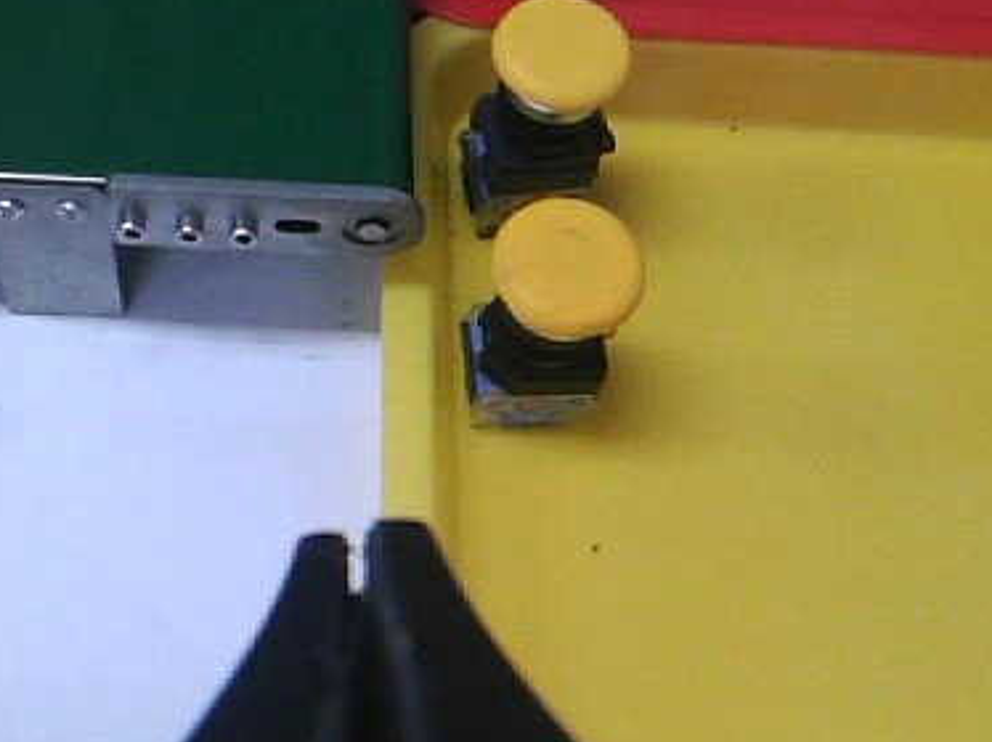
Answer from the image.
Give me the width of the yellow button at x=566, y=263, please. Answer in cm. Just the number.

3.6

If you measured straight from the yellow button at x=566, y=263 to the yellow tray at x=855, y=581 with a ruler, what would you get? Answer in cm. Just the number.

12.9

